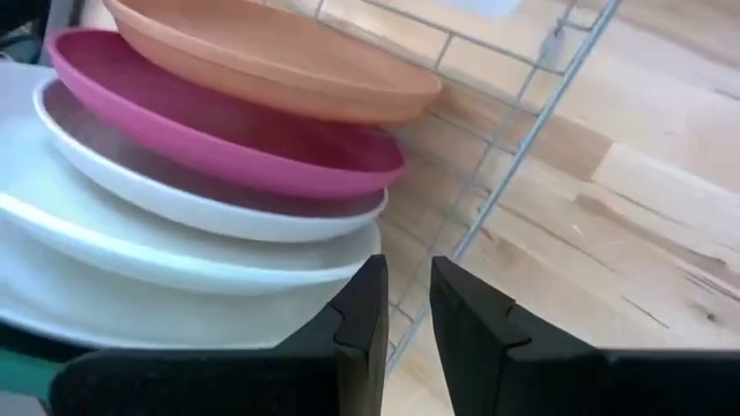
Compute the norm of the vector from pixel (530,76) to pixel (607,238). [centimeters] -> 11.4 cm.
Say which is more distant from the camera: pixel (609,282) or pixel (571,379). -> Pixel (609,282).
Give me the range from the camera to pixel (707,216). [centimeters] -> 20.6 cm.
